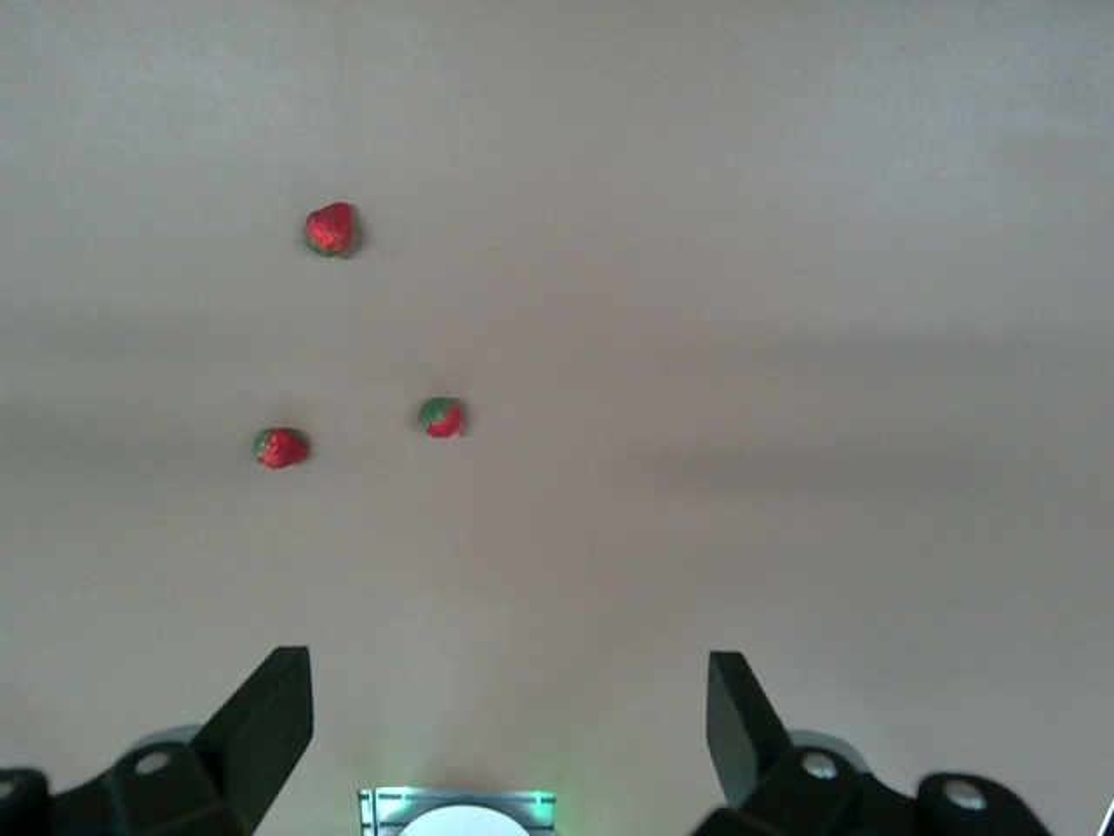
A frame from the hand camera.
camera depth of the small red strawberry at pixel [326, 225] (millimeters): 459
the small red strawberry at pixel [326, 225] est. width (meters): 0.031
